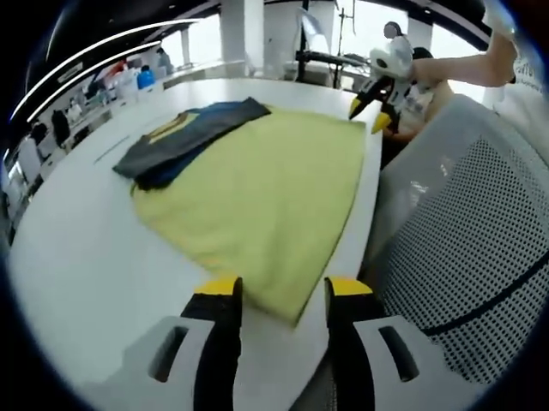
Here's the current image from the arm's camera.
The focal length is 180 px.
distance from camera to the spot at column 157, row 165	21.4 centimetres
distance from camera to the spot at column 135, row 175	20.4 centimetres
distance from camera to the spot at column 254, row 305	11.9 centimetres
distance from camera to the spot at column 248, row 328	10.7 centimetres
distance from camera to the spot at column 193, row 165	22.3 centimetres
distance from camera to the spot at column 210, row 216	18.1 centimetres
